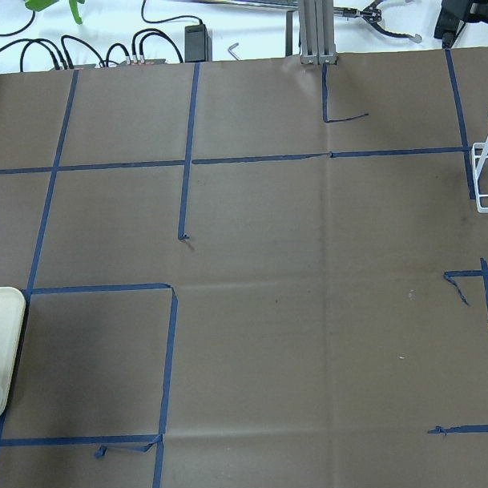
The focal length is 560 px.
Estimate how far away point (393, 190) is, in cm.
94.5
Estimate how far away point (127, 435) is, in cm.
80.0
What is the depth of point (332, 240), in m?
0.911
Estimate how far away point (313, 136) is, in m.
0.998
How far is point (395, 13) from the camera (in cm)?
122.7
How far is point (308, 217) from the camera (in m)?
0.937
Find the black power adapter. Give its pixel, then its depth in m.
(198, 44), 1.202 m
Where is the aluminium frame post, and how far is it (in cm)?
(316, 18), 97.5 cm
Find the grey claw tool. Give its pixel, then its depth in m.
(372, 14), 1.214 m
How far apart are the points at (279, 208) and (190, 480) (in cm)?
44.8
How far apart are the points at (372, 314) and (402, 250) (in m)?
0.122
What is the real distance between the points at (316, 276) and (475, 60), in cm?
53.0
